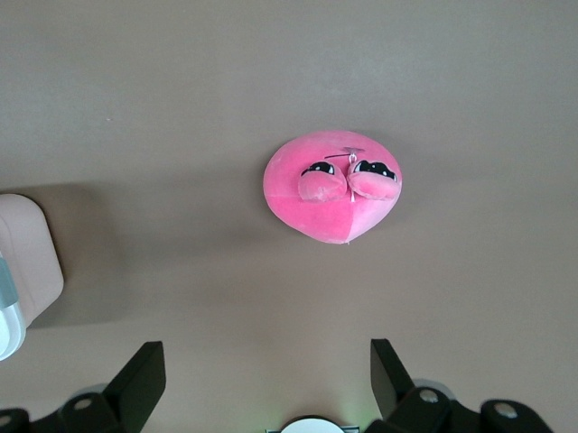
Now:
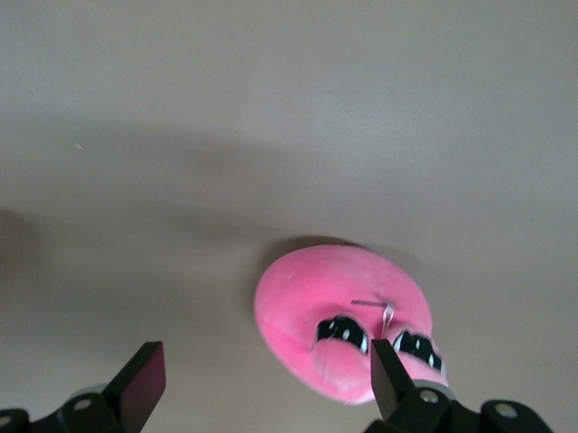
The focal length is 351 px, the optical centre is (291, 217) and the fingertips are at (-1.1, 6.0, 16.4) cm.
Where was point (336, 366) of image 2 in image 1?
[312, 185]
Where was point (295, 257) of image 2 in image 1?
[282, 147]
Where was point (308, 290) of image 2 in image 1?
[293, 159]
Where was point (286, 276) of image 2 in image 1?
[278, 159]
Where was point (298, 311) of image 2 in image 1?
[289, 177]
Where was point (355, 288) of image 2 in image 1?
[326, 149]
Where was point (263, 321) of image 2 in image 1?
[270, 197]
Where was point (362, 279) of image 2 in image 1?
[331, 143]
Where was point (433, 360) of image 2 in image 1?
[386, 173]
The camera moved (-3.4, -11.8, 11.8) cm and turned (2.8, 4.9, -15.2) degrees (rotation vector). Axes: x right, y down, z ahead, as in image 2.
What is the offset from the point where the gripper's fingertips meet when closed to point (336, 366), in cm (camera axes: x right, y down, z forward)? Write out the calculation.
Same point in image 1: (312, 185)
Lens distortion: small
With the camera's turn undone = (312, 185) rotated by (-2.8, -4.9, 15.2) degrees = (288, 205)
Parallax in y = 205 - 366 = -161 px
Pixels from centre = 205 - 217 = -12 px
Depth = (focal length * move down - pixels from centre * move ahead) / parallax = (351 * (-11.8) - (-12) * 11.8) / (-161) = (-4141.8 - (-141.6)) / (-161) = -4000.2 / (-161) = 24.8 cm
Right of the camera = (x - centre x) * depth / focal length = (336 - 291) * 24.8 / 351 = 3.2 cm
Down from the camera = (y - centre y) * depth / focal length = (366 - 217) * 24.8 / 351 = 10.5 cm
Offset = (right, down, depth) - fingertips = (3.2, 10.5, 24.8) - (-1.1, 6.0, 16.4) = (4.3, 4.5, 8.4) cm
If I closed now, would that point be between the fingertips? no
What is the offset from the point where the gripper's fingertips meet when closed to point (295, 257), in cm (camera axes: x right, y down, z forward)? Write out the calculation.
Same point in image 1: (282, 147)
Lens distortion: small
With the camera's turn undone = (282, 147) rotated by (-2.8, -4.9, 15.2) degrees = (269, 160)
Parallax in y = 160 - 257 = -97 px
Pixels from centre = 160 - 217 = -57 px
Depth = (focal length * move down - pixels from centre * move ahead) / parallax = (351 * (-11.8) - (-57) * 11.8) / (-97) = (-4141.8 - (-672.6)) / (-97) = -3469.2 / (-97) = 35.8 cm
Right of the camera = (x - centre x) * depth / focal length = (295 - 291) * 35.8 / 351 = 0.4 cm
Down from the camera = (y - centre y) * depth / focal length = (257 - 217) * 35.8 / 351 = 4.1 cm
Offset = (right, down, depth) - fingertips = (0.4, 4.1, 35.8) - (-1.1, 6.0, 16.4) = (1.5, -1.9, 19.4) cm
If I closed now, would that point be between the fingertips? no
